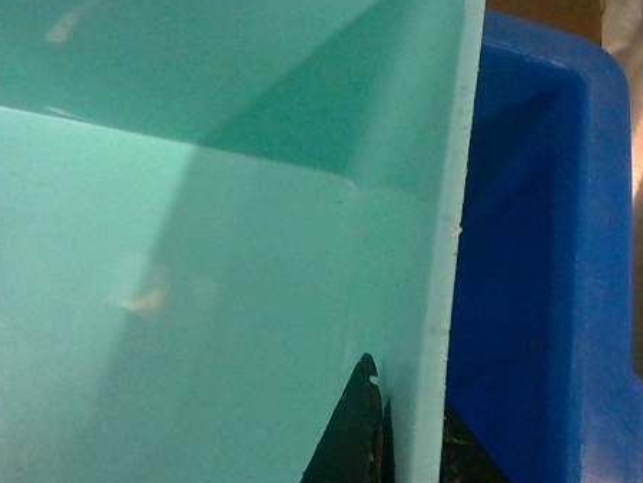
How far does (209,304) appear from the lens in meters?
0.18

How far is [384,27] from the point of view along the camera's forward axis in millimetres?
137

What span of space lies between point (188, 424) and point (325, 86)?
105mm

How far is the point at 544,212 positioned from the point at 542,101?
4.5cm

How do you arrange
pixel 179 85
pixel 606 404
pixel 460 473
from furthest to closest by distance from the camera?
pixel 179 85
pixel 606 404
pixel 460 473

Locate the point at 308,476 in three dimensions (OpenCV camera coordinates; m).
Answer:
(-0.002, 0.030, 0.071)

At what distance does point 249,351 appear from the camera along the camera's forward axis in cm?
17.6

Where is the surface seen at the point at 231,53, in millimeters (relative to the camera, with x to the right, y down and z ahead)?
(-25, -51, 157)

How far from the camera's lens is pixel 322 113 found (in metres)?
0.17

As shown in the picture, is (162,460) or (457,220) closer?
(457,220)

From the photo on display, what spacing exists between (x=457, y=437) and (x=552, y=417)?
0.07 metres

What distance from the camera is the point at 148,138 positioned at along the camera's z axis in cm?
19.6

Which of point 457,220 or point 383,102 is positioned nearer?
point 457,220

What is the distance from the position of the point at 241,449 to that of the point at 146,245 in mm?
70

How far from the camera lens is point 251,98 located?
0.567 feet

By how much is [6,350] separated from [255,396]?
0.243 ft

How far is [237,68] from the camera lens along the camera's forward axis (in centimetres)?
16.2

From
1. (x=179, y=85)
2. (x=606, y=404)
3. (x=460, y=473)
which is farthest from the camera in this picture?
(x=179, y=85)

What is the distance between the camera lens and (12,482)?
0.16 m

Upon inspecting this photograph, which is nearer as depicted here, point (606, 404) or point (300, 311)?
point (606, 404)

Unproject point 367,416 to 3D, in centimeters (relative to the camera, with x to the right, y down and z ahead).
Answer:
(0.6, 2.5, 8.1)

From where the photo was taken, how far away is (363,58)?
0.15m
